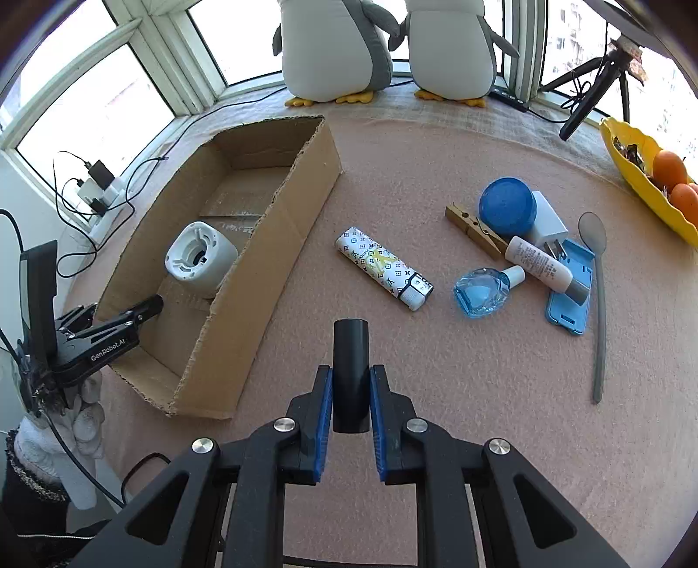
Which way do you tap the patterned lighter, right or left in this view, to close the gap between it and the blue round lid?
right
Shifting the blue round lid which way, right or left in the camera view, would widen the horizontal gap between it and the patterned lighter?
right
